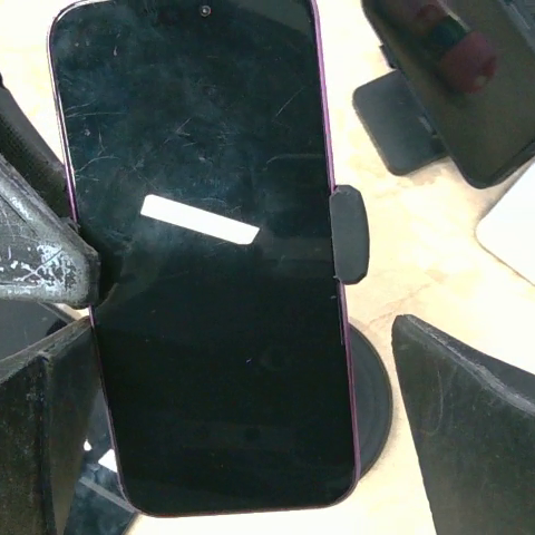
Operator: Which direction and how far sideways to align the fingertips with the black phone stand located at (410, 147)?
Robot: right 10.3 cm
Operator: how far till the fingertips are even with the black phone stand located at (410, 147)
Robot: around 17.9 cm
